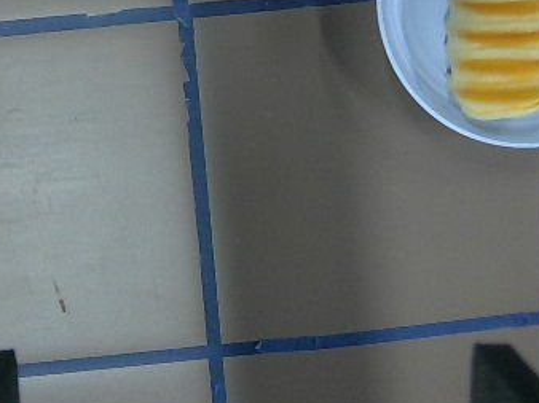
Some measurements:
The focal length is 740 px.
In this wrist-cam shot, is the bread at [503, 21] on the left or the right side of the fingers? right
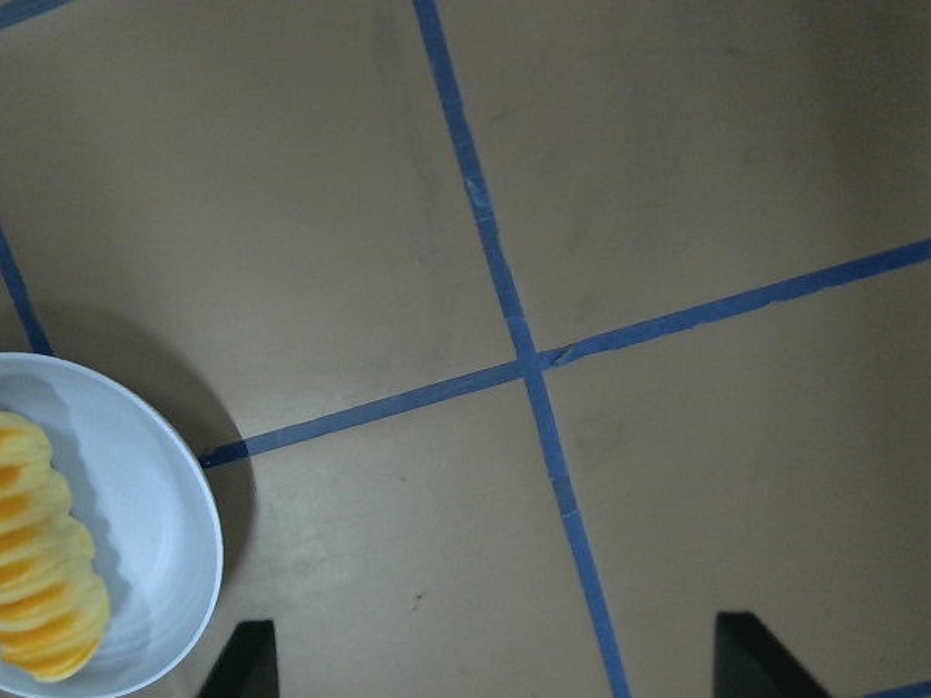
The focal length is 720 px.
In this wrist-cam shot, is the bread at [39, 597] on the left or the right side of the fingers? left
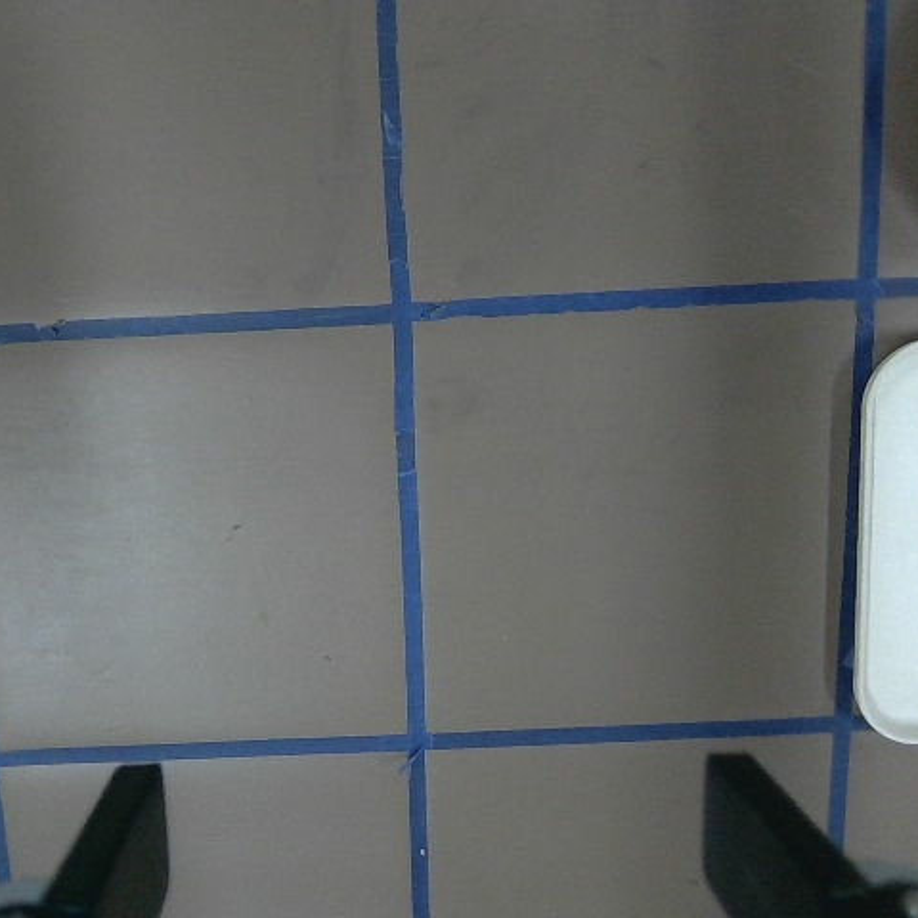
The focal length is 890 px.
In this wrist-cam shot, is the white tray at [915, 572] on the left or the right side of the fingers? right
